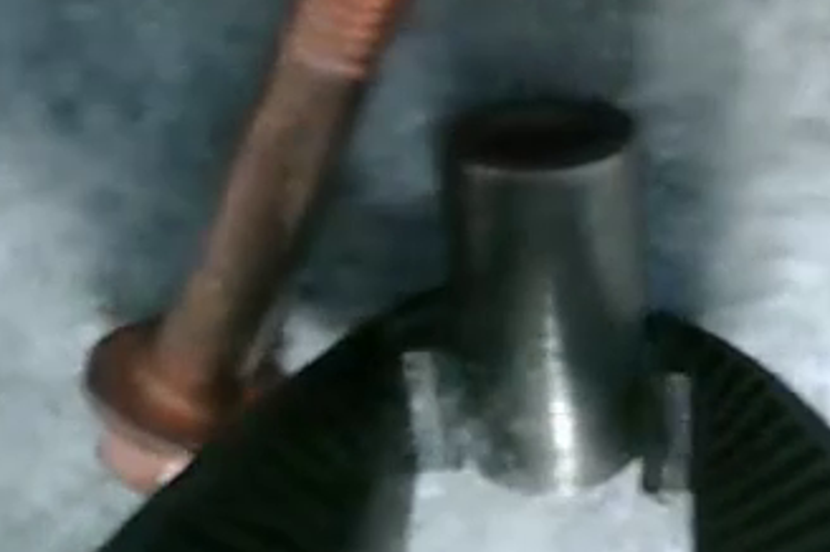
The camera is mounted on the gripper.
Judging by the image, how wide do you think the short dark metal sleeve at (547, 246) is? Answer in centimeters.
Roughly 1.8 centimeters.
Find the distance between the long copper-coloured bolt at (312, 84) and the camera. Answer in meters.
Approximately 0.102 meters.
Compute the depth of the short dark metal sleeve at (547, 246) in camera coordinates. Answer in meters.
It's roughly 0.097 meters from the lens.
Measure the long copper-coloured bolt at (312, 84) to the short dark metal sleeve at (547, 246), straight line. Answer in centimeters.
Estimated: 2.6 centimeters.
